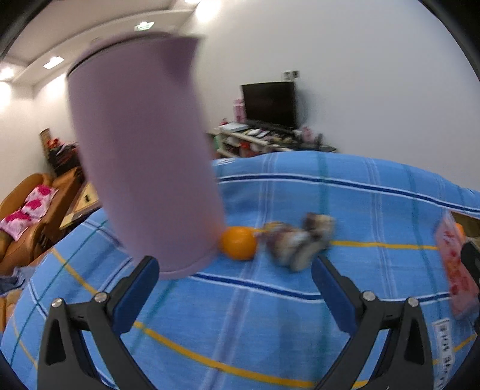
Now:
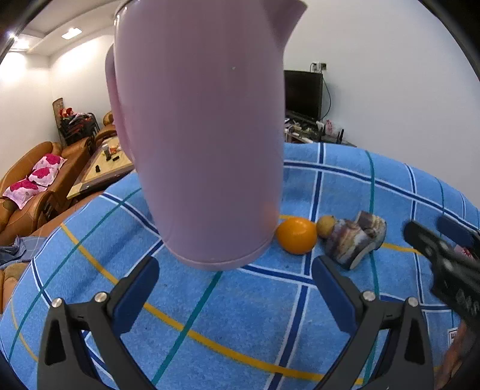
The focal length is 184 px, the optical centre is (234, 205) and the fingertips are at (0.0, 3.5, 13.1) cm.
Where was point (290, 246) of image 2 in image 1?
[231, 253]
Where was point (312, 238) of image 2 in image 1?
[251, 244]
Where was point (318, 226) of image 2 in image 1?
[264, 233]
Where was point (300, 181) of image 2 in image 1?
[248, 192]
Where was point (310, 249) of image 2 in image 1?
[252, 255]
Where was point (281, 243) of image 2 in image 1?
[225, 251]
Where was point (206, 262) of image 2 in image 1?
[162, 271]
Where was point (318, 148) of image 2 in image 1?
[266, 158]
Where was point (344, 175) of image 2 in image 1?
[292, 180]
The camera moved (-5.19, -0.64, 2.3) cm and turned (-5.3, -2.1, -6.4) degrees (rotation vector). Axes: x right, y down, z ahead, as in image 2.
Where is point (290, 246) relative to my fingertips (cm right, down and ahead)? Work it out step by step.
Same point in image 1: (231, 253)
Lens distortion: small
Corrected for the turn = (231, 253) rotated by (5.3, 2.1, 6.4) degrees = (233, 235)
Parallax in x = 233 − 290 = -57 px
Pixels from centre = 233 − 234 = -1 px
Depth = (focal length × move right − pixels from centre × move ahead) ÷ parallax = (184 × (-5.19) − (-1) × 2.3) ÷ (-57) = (-954.96 − (-2.3)) ÷ (-57) = -952.66 ÷ (-57) = 16.7 cm
Right of the camera ≈ 5.3 cm
Down from the camera ≈ 3.9 cm
Offset = (right, down, depth) − fingertips = (5.3, 3.9, 16.7) − (0.0, 3.5, 13.1) = (5.3, 0.4, 3.6) cm
Between the fingers? no
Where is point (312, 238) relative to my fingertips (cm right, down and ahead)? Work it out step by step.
Same point in image 1: (251, 244)
Lens distortion: too large to triangulate
Depth by eye ≈ 15.7 cm
Right of the camera ≈ 7.2 cm
Down from the camera ≈ 3.1 cm
Offset = (right, down, depth) − fingertips = (7.2, 3.1, 15.7) − (0.0, 3.5, 13.1) = (7.2, -0.4, 2.6) cm
Between the fingers? no
